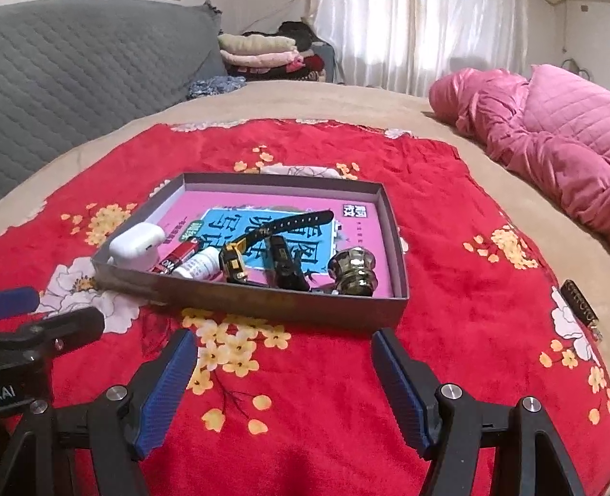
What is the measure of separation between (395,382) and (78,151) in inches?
36.51

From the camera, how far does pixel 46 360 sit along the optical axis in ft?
0.243

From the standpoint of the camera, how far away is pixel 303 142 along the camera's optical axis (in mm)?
588

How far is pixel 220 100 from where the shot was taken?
3.671 ft

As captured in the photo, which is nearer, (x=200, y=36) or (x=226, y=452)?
(x=226, y=452)

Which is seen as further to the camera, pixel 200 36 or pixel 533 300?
pixel 200 36

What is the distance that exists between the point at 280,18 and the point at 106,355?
117.77 inches

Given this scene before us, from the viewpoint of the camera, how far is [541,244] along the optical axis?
0.375 m

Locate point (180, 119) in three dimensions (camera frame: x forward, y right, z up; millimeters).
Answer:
(832, -397, 419)

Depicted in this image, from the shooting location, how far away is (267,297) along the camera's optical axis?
23.0 cm

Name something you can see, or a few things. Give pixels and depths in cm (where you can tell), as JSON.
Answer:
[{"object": "red lighter", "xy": [177, 257]}, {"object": "pink quilted coat", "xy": [580, 155]}, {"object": "small white bottle", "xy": [198, 266], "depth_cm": 25.3}, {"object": "white earbud case", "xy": [136, 244], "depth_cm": 25.6}, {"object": "shiny metal knob", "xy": [354, 270], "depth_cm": 23.6}, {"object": "black-and-yellow watch", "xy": [239, 256], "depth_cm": 24.2}]

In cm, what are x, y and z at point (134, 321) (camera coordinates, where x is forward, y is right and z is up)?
(23.8, -15.9, -6.9)

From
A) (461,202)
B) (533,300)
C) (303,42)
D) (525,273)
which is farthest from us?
(303,42)

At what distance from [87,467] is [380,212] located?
410mm

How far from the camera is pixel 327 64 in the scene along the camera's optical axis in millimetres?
2305

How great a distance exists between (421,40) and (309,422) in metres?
2.968

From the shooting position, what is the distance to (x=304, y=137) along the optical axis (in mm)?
607

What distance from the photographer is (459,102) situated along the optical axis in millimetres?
844
